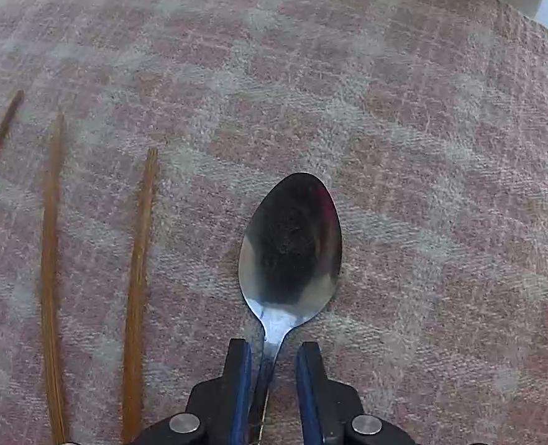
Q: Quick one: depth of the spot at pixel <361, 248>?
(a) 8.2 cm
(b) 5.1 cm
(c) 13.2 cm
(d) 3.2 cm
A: c
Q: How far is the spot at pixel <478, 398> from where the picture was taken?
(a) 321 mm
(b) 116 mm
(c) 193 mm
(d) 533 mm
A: b
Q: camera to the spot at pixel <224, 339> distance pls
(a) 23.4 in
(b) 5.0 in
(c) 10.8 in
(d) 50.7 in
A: b
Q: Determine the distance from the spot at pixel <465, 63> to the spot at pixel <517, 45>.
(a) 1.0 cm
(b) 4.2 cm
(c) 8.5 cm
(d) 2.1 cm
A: b
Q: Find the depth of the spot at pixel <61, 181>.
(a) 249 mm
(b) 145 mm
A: b
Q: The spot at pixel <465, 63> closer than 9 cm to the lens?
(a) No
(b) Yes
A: a
